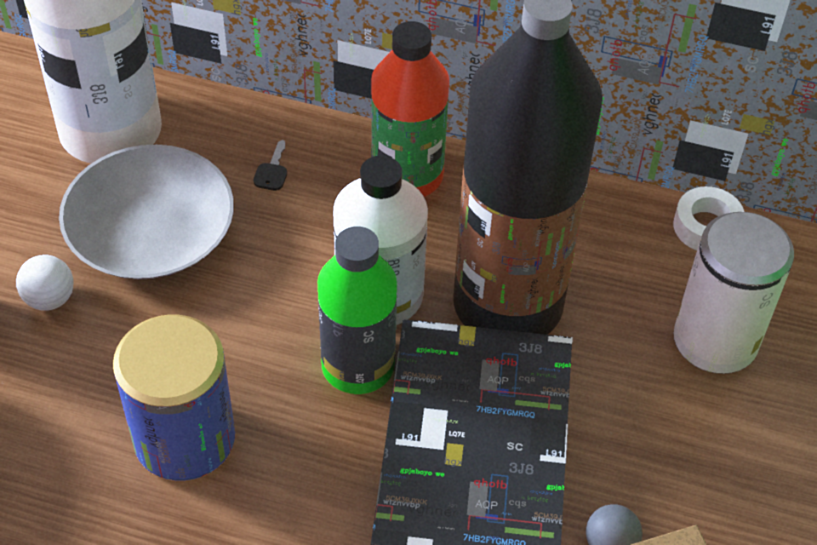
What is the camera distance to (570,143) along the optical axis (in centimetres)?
92.6

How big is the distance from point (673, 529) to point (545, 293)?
19.3 cm

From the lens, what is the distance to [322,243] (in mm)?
1159

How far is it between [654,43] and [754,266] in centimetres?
40.7

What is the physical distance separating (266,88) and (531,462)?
68.9cm

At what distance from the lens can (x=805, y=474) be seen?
3.413ft

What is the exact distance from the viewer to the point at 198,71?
5.150 ft

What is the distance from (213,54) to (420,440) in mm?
670

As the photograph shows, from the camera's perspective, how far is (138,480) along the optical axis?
1.02 meters

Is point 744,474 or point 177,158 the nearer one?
point 744,474

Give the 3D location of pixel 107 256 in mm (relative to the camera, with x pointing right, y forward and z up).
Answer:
(-240, 1138, 13)

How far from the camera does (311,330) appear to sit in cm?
110.7

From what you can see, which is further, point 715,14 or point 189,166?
point 715,14

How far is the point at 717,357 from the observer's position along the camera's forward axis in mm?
1070

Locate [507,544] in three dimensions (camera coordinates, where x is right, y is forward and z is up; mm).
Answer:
(67, 968, -185)

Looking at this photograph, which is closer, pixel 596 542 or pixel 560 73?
pixel 560 73

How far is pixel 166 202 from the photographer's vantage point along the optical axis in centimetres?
117.7

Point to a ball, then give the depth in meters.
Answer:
[44, 283], 1.082 meters
